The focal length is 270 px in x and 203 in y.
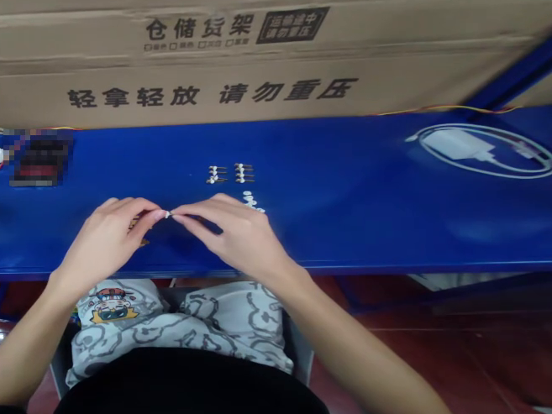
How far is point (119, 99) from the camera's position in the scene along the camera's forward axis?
41.4cm

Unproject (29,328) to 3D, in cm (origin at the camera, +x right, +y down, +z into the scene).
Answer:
(-22.2, 16.5, 18.7)

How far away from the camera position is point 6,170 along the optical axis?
310 mm

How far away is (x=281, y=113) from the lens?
0.59m

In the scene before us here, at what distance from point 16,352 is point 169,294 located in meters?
0.42

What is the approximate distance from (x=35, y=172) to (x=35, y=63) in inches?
8.59

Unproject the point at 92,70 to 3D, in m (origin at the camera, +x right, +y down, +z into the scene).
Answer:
(-0.254, -0.283, 0.343)

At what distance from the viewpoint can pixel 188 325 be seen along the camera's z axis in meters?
0.46

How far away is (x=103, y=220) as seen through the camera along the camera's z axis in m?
0.23

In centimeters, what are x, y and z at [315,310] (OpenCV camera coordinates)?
(3.5, 13.6, 31.7)

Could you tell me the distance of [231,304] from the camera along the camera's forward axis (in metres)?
0.52

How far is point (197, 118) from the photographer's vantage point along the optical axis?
0.52 meters

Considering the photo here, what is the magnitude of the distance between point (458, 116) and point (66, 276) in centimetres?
80.1

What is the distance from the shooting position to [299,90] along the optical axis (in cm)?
55.5

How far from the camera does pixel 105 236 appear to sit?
223 mm

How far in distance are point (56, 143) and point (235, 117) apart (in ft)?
1.18
